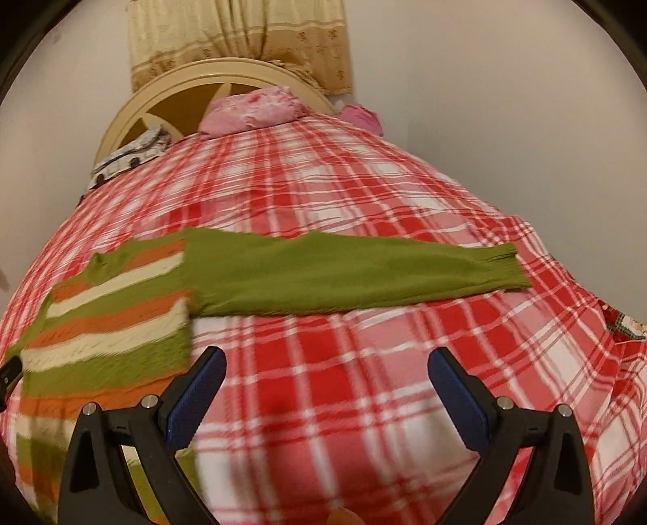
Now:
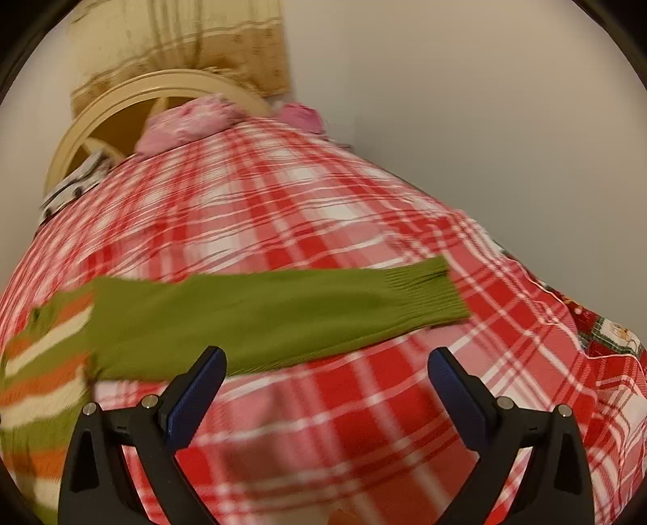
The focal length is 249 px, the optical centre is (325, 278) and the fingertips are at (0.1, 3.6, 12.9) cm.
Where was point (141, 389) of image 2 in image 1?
[258, 323]
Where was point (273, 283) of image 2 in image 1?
[387, 246]
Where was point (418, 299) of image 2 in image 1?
[499, 269]
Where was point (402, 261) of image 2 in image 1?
[480, 245]
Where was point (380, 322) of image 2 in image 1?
[475, 280]
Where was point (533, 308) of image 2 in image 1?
[573, 294]
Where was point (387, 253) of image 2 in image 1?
[469, 238]
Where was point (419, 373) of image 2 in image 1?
[503, 318]
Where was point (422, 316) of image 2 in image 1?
[502, 280]
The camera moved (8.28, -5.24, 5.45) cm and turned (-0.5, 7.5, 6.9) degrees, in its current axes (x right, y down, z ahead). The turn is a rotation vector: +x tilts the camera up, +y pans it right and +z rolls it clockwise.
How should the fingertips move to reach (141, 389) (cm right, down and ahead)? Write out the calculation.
Match in image 1: (258, 323)
Lens distortion: too large to triangulate
Depth by eye ≈ 16.3 cm
Right of the camera ≈ -16.8 cm
Down from the camera ≈ 10.2 cm
Offset = (right, down, depth) - fingertips = (-16.8, 10.2, 16.3) - (0.1, 3.6, 12.9) = (-16.9, 6.6, 3.4) cm
Would the fingertips close on that exact spot? no
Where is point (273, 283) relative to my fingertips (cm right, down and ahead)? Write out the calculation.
Match in image 1: (387, 246)
Lens distortion: small
Corrected for the turn = (387, 246) rotated by (0.5, -7.5, -6.9) degrees = (349, 239)
Disparity in x = 349 - 273 = 76 px
Pixels from centre = 349 - 325 = 24 px
Depth = (focal length · move right - pixels from centre · move ahead) / disparity = (249 · 8.28 - 24 · 5.45) / 76 = (2061.72 - 130.8) / 76 = 1930.92 / 76 = 25.4 cm
Right of the camera = (x - centre x) · depth / focal length = (273 - 325) · 25.4 / 249 = -5.3 cm
Down from the camera = (y - centre y) · depth / focal length = (283 - 278) · 25.4 / 249 = 0.5 cm
Offset = (right, down, depth) - fingertips = (-5.3, 0.5, 25.4) - (0.1, 3.6, 12.9) = (-5.4, -3.1, 12.5) cm
Would the fingertips close on that exact spot? no
